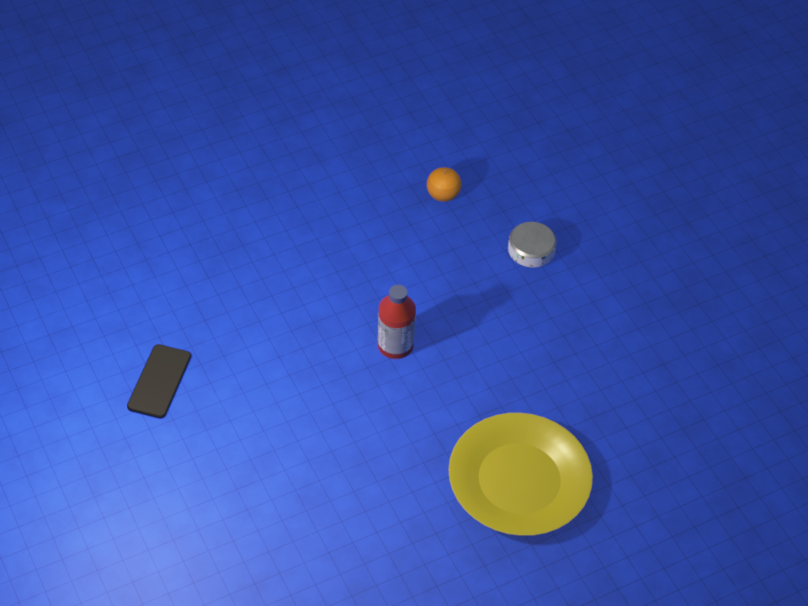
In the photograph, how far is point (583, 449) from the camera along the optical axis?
2.76m

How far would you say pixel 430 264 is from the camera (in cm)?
301.8

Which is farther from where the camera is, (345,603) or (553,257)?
(553,257)

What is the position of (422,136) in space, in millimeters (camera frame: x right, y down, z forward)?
(36, -316, 3209)

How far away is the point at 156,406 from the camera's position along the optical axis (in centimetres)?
280.3

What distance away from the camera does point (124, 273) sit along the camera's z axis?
2982 mm

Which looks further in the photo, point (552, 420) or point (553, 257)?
point (553, 257)

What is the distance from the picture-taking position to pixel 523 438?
109.82 inches

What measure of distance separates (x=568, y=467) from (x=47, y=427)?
859 mm

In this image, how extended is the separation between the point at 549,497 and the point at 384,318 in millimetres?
403

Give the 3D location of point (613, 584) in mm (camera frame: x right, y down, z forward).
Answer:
(327, 440, 2637)

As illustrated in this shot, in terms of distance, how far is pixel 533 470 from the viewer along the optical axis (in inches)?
108.46

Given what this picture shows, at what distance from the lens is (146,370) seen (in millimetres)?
2846

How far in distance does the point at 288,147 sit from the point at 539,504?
88.7 cm

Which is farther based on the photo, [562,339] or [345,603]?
[562,339]

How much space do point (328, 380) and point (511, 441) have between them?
1.076 feet

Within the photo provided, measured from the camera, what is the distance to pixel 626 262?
119.56 inches
